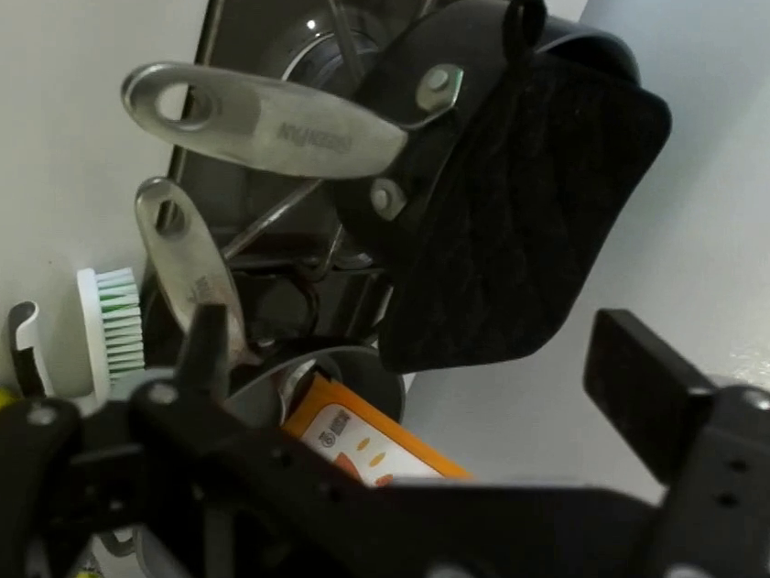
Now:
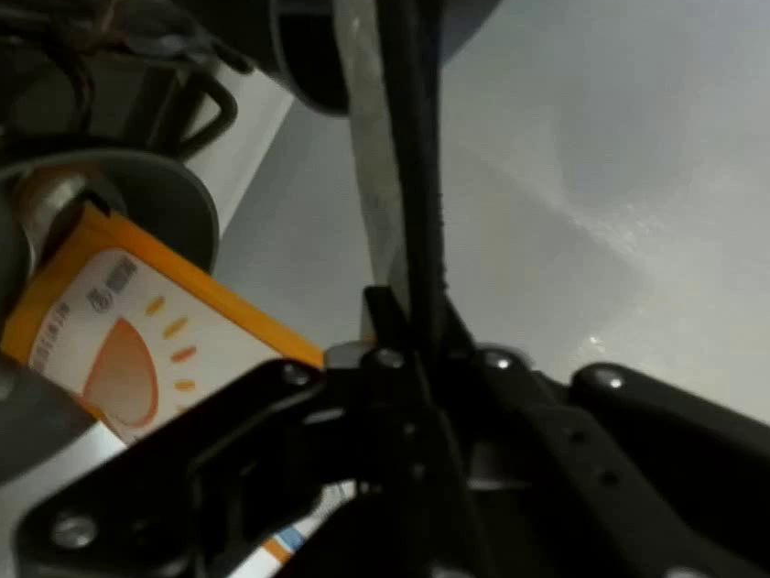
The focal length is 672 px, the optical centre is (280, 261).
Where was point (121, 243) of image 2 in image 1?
[339, 400]
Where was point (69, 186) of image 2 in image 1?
[306, 364]
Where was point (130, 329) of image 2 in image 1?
[347, 460]
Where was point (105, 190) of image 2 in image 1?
[327, 364]
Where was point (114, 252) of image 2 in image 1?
[335, 406]
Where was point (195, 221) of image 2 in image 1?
[388, 382]
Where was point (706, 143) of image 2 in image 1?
out of view
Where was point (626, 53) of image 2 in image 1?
[723, 238]
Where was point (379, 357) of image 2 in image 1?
on the gripper
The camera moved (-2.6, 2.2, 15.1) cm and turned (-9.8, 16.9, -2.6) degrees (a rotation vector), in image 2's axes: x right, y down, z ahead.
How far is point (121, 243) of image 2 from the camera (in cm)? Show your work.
Match in image 1: (339, 400)
Lens distortion: small
Without the rotation = (339, 400) rotated by (9.8, -16.9, 2.6) degrees = (135, 282)
Disparity in y = 282 − 243 = 39 px
Pixels from centre = 282 − 261 = 21 px
Depth = (focal length × move down − pixels from centre × move ahead) / disparity = (672 × 2.2 − 21 × 15.1) / 39 = (1478.4 − 317.1) / 39 = 1161.3 / 39 = 29.8 cm
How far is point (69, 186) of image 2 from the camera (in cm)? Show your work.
Match in image 1: (306, 364)
Lens distortion: small
Without the rotation = (306, 364) rotated by (9.8, -16.9, 2.6) degrees = (102, 245)
Disparity in y = 245 − 186 = 59 px
Pixels from centre = 245 − 261 = -16 px
Depth = (focal length × move down − pixels from centre × move ahead) / disparity = (672 × 2.2 − (-16) × 15.1) / 59 = (1478.4 − (-241.6)) / 59 = 1720 / 59 = 29.2 cm
